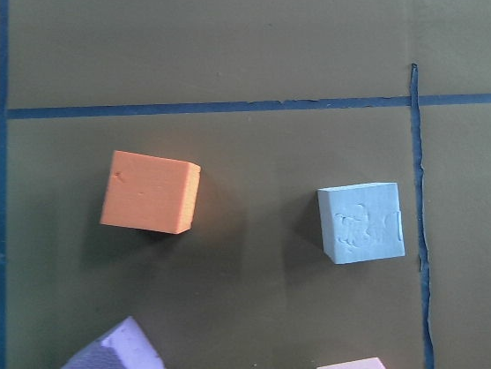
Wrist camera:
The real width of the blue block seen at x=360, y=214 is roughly seven centimetres.
